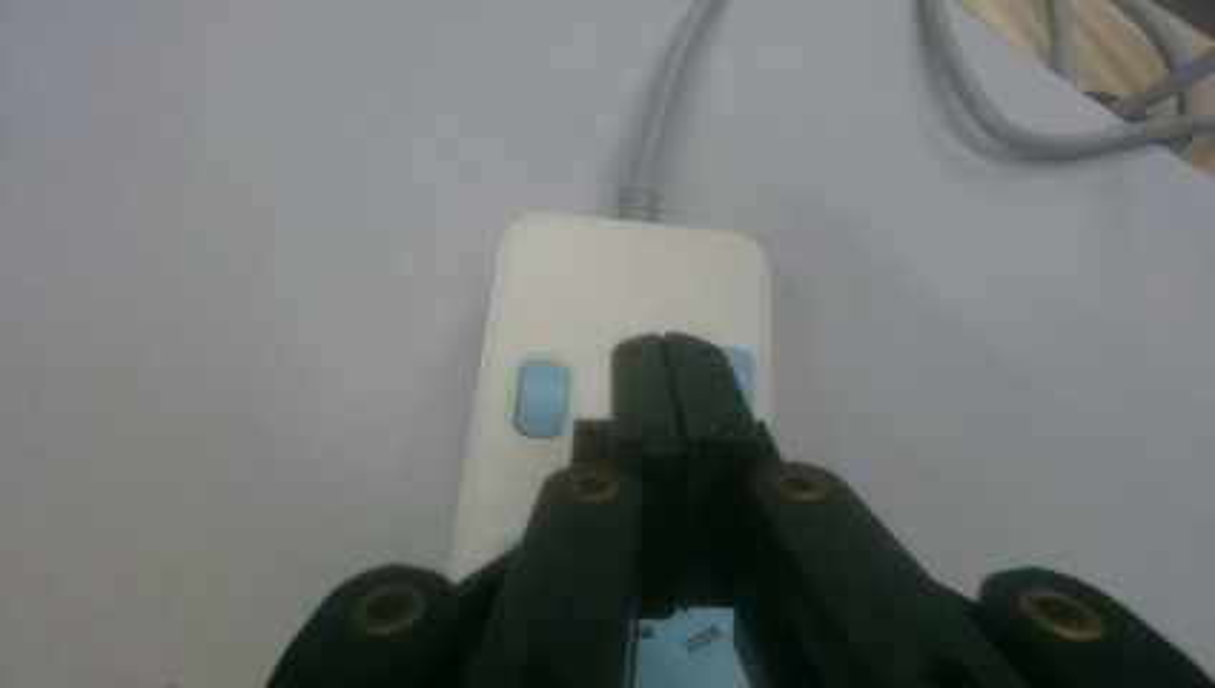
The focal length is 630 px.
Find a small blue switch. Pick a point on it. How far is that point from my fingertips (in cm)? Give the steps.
Where the fingertips would meet: pixel (655, 380), depth ≈ 11.2 cm
Small blue switch: pixel (543, 402), depth ≈ 14.6 cm
Ahead = object depth - fingertip depth = 14.6 - 11.2 = 3.4 cm
Right of the fingertips ≈ -2.4 cm
Down from the fingertips ≈ 0.7 cm
Distance = √(ahead² + right² + down²) = √(3.4² + (-2.4)² + 0.7²) = 4.2 cm
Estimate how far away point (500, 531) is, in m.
0.136
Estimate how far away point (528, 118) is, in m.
0.207
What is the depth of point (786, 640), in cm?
6.3
